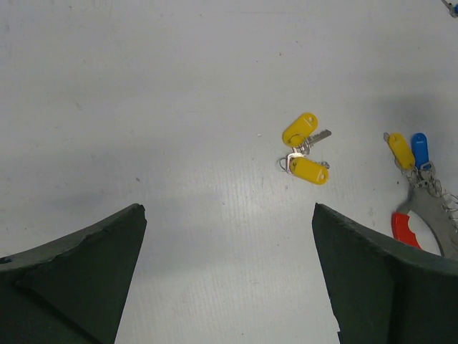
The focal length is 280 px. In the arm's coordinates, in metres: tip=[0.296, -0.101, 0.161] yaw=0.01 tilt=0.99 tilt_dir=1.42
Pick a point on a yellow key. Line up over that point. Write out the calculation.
Yellow key: at (303, 127)
Where the gripper would land: (198, 205)
Error right in the picture: about 0.116 m
Error up in the picture: about 0.088 m
Picture right, in the arm's axes = (cos(yaw), sin(yaw)) = (cos(0.01), sin(0.01)) = (1.000, 0.010)
Picture up, in the arm's axes = (-sin(yaw), cos(yaw)) = (-0.010, 1.000)
Move = error right * picture right + error up * picture up = 0.116 * (1.000, 0.010) + 0.088 * (-0.010, 1.000) = (0.115, 0.089) m
New position = tip + move = (0.296, -0.101) + (0.115, 0.089) = (0.411, -0.012) m
Length of the move = sqrt(0.115^2 + 0.089^2) = 0.145 m
Already lined up (within 0.02 m)? 0.145 >= 0.02, so no
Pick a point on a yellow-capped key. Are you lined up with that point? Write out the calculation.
Yellow-capped key: at (398, 145)
Where the gripper would land: (198, 205)
Error right in the picture: about 0.245 m
Error up in the picture: about 0.074 m
Picture right, in the arm's axes = (cos(yaw), sin(yaw)) = (cos(0.01), sin(0.01)) = (1.000, 0.010)
Picture up, in the arm's axes = (-sin(yaw), cos(yaw)) = (-0.010, 1.000)
Move = error right * picture right + error up * picture up = 0.245 * (1.000, 0.010) + 0.074 * (-0.010, 1.000) = (0.244, 0.076) m
New position = tip + move = (0.296, -0.101) + (0.244, 0.076) = (0.540, -0.025) m
Length of the move = sqrt(0.244^2 + 0.076^2) = 0.256 m
Lined up (within 0.02 m)? 0.256 >= 0.02, so no
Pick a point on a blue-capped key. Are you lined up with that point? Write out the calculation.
Blue-capped key: at (418, 139)
Where the gripper would land: (198, 205)
Error right in the picture: about 0.275 m
Error up in the picture: about 0.082 m
Picture right, in the arm's axes = (cos(yaw), sin(yaw)) = (cos(0.01), sin(0.01)) = (1.000, 0.010)
Picture up, in the arm's axes = (-sin(yaw), cos(yaw)) = (-0.010, 1.000)
Move = error right * picture right + error up * picture up = 0.275 * (1.000, 0.010) + 0.082 * (-0.010, 1.000) = (0.274, 0.085) m
New position = tip + move = (0.296, -0.101) + (0.274, 0.085) = (0.570, -0.016) m
Length of the move = sqrt(0.274^2 + 0.085^2) = 0.287 m
Lined up (within 0.02 m)? 0.287 >= 0.02, so no
